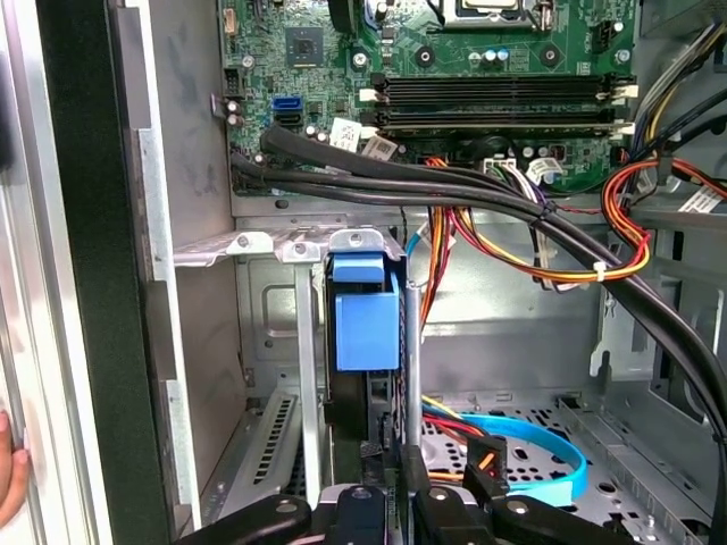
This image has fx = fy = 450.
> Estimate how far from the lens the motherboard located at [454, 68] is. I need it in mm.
Roughly 267 millimetres
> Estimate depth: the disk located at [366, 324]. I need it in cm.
Roughly 15.0 centimetres
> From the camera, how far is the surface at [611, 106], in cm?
Roughly 26.4 centimetres
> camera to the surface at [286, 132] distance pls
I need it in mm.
Roughly 215 millimetres
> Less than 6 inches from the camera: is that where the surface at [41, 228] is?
No
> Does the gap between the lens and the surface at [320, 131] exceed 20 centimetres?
Yes
